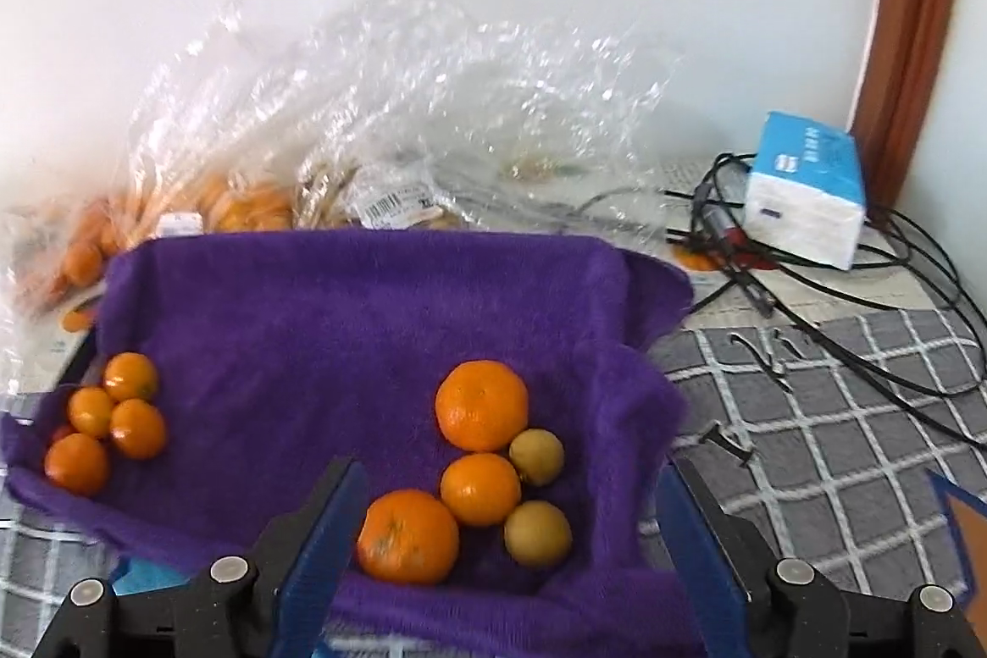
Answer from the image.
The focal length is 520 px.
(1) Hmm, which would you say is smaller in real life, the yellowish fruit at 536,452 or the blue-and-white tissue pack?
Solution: yellowish fruit
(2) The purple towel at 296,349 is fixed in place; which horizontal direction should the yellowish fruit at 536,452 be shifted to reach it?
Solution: left
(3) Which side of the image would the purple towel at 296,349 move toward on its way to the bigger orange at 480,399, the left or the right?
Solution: right
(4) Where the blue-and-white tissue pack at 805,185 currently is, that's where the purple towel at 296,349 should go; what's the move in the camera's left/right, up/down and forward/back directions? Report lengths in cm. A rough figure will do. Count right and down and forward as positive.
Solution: 32, -11, 2
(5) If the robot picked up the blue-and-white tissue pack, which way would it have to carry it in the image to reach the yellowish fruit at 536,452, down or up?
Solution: down
